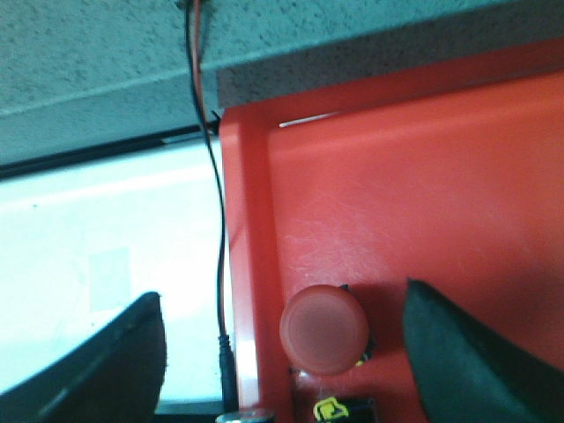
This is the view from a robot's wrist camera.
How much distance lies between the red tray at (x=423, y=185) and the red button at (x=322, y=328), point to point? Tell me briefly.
Approximately 12.2 cm.
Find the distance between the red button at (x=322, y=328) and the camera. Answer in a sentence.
Its depth is about 18.7 cm.
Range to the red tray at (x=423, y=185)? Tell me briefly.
About 26.4 cm from the camera.
